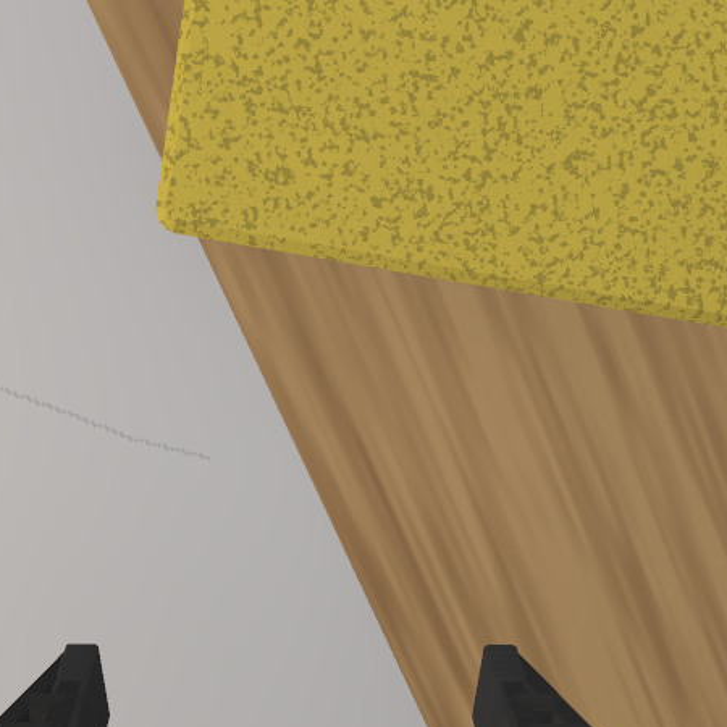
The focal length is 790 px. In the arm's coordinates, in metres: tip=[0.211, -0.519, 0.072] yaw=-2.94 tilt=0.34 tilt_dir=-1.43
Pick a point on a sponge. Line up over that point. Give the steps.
Sponge: at (506, 146)
Spot straight below the gripper: (288, 617)
Gap right in the image ≈ 0.032 m
Gap up in the image ≈ 0.087 m
Image right, in the arm's axes = (cos(yaw), sin(yaw)) = (cos(-2.94), sin(-2.94)) = (-0.980, -0.200)
Image up, in the arm's axes = (-sin(yaw), cos(yaw)) = (0.200, -0.980)
Move = gap right · image right + gap up · image up = 0.032 · (-0.980, -0.200) + 0.087 · (0.200, -0.980) = (-0.014, -0.092) m
Target = tip + move = (0.211, -0.519) + (-0.014, -0.092) = (0.197, -0.611) m
Length of the move = √((-0.014)² + (-0.092)²) = 0.093 m
Lined up already (within 0.02 m)? 0.093 ≥ 0.02, so no
